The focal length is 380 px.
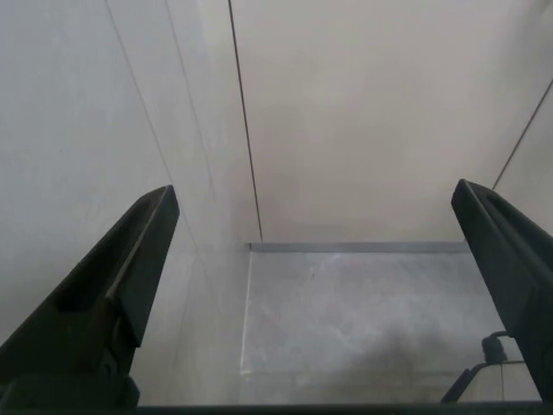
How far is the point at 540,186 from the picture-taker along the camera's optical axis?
59.5 cm

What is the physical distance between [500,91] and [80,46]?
0.468m

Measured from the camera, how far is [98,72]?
0.187 m

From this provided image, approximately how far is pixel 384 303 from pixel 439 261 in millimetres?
165

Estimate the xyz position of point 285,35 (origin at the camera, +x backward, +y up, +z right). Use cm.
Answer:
(-40.1, 18.3, 1.0)

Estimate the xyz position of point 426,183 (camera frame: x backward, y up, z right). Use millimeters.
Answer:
(-588, 38, 239)

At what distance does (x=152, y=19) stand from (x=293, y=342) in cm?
59.1

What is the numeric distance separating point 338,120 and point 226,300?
29.1 cm

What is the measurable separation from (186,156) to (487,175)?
0.477 metres

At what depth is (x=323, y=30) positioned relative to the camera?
0.396 meters

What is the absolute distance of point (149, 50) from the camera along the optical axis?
24.9cm

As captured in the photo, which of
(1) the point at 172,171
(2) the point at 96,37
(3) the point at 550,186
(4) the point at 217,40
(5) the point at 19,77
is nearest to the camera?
(5) the point at 19,77

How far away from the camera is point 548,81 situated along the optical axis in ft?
1.457

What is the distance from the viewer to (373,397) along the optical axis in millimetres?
638

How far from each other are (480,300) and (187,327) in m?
0.627

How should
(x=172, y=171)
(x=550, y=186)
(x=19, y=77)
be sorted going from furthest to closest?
1. (x=550, y=186)
2. (x=172, y=171)
3. (x=19, y=77)

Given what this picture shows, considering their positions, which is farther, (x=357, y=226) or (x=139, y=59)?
(x=357, y=226)

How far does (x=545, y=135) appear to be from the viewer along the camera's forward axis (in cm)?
51.2

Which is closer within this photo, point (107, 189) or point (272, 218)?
point (107, 189)

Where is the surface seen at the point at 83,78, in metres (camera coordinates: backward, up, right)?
(-0.176, 0.059, -0.088)

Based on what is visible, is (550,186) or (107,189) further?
(550,186)

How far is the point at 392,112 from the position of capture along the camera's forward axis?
481 millimetres

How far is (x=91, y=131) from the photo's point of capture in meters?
0.183
